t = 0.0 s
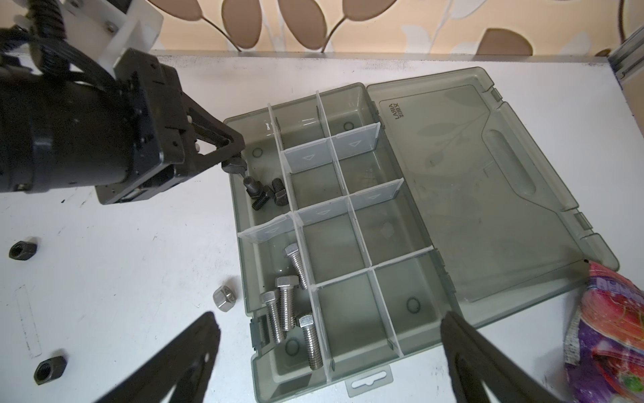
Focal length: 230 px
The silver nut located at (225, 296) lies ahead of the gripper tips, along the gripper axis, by 4.5 inches.
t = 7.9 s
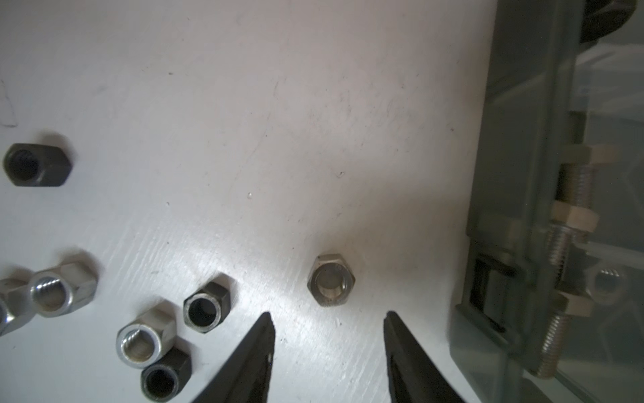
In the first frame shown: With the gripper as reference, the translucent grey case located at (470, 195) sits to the right.
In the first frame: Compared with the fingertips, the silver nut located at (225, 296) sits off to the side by 4.5 inches to the left.
